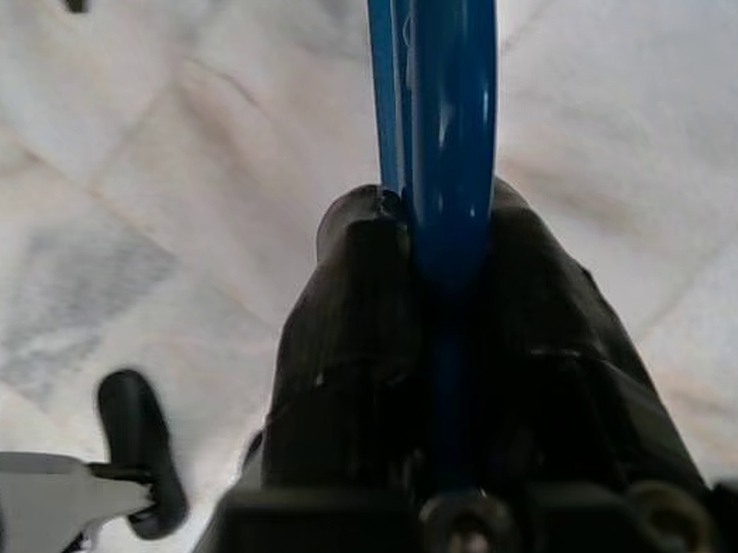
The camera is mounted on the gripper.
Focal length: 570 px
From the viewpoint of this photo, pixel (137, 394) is 64.4 cm away.
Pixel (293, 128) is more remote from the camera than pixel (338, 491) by 57.5 cm.
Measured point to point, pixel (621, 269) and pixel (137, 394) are 56.2 cm apart.
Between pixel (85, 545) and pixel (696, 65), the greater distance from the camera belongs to pixel (696, 65).
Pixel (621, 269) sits 63.1 cm from the camera.
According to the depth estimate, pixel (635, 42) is 62.2 cm from the camera.
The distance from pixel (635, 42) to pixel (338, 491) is 69.5 cm.
